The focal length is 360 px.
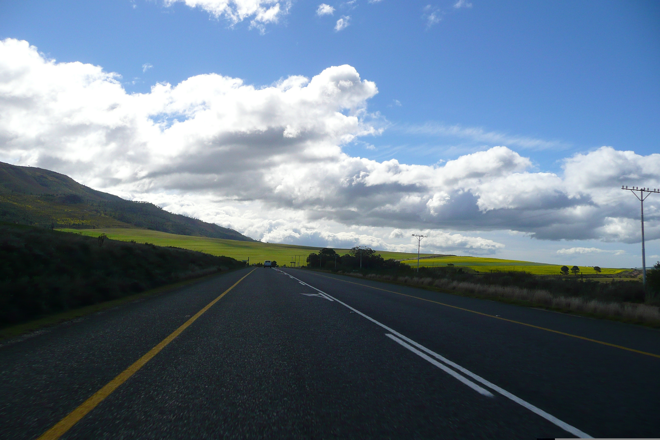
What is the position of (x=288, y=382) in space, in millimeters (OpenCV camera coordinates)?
(-511, 2013, 4391)

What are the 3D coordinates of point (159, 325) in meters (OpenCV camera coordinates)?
(-3.81, 2.36, 7.97)

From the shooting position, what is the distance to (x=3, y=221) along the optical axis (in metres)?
16.9

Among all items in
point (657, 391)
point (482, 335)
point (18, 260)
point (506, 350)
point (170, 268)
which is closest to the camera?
point (657, 391)

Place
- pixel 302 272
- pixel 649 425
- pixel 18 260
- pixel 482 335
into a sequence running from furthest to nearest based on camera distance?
pixel 302 272, pixel 18 260, pixel 482 335, pixel 649 425

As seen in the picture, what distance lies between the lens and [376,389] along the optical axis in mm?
4258

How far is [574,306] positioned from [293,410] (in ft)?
48.1

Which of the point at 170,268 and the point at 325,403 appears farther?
the point at 170,268

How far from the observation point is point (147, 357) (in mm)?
5324

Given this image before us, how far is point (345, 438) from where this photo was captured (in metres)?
3.05

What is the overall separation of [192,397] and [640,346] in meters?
8.40

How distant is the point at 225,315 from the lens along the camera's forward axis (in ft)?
31.8

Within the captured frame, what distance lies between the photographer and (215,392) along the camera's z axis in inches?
159

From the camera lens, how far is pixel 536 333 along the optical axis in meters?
8.24

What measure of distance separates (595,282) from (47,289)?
35464 millimetres

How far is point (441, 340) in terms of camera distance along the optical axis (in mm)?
7066

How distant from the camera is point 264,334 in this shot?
7340mm

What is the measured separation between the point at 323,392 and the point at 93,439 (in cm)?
220

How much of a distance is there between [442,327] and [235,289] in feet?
40.2

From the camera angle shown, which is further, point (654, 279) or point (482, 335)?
point (654, 279)

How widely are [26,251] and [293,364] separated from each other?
11.2m

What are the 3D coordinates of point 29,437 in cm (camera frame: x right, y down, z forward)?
(-248, 179, 293)
